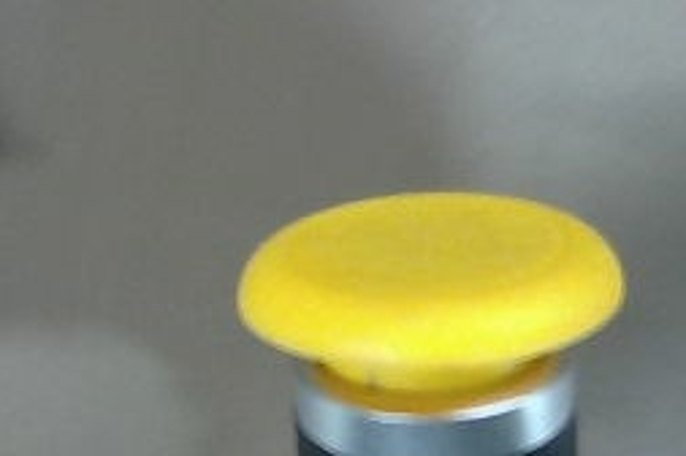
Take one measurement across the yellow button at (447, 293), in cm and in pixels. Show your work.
Physical span ≈ 4.1 cm
Opposite edges: (239, 293), (622, 293)
Apparent span = 622 − 239 = 383 px
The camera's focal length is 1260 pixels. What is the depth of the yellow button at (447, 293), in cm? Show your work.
Distance = focal length × physical span ÷ apparent span = 1260 × 4.1 ÷ 383 = 13.5 cm
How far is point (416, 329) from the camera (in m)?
0.124
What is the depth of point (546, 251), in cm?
13.7
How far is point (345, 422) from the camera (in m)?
0.126
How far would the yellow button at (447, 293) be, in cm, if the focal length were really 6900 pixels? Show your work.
Distance = focal length × physical span ÷ apparent span = 6900 × 4.1 ÷ 383 = 73.9 cm
